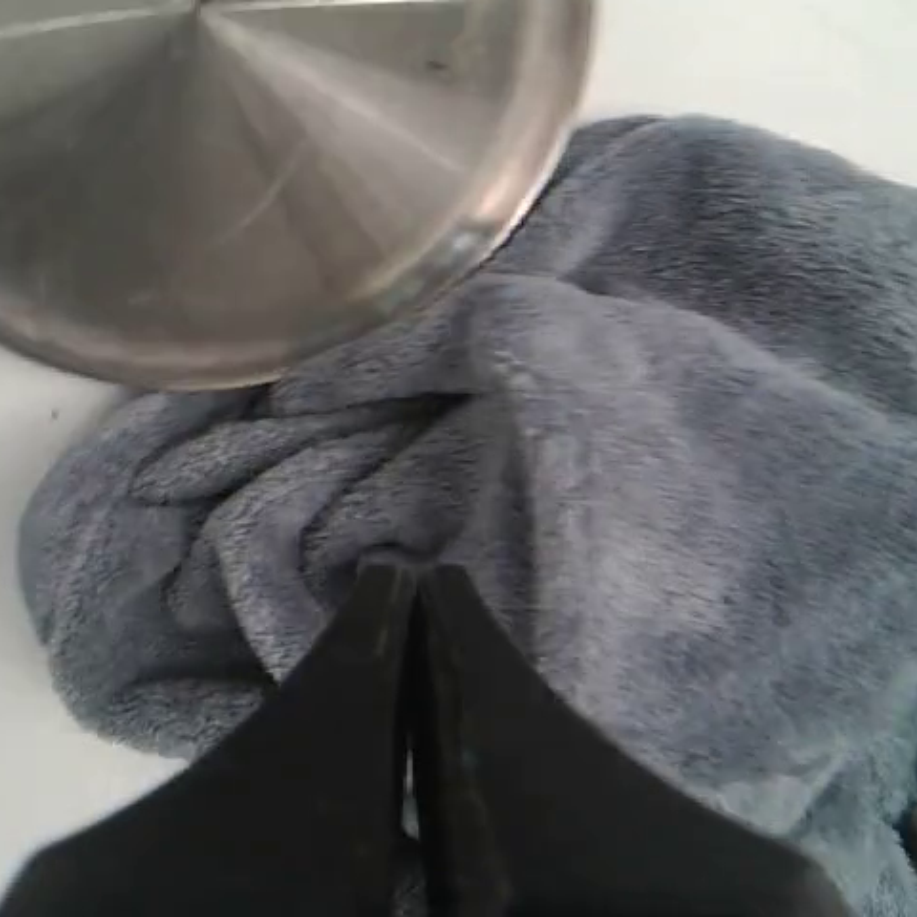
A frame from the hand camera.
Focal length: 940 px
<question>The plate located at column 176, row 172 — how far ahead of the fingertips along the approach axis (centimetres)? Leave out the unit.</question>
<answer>21.6</answer>
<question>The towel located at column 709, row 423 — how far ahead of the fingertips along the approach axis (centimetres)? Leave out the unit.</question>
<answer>9.0</answer>
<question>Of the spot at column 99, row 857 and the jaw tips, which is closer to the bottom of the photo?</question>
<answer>the spot at column 99, row 857</answer>
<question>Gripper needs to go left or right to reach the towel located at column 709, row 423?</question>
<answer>right</answer>
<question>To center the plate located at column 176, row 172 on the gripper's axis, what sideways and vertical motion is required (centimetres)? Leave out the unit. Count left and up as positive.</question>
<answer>+7.2, +4.2</answer>
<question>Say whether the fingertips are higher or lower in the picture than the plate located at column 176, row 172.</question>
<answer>lower</answer>
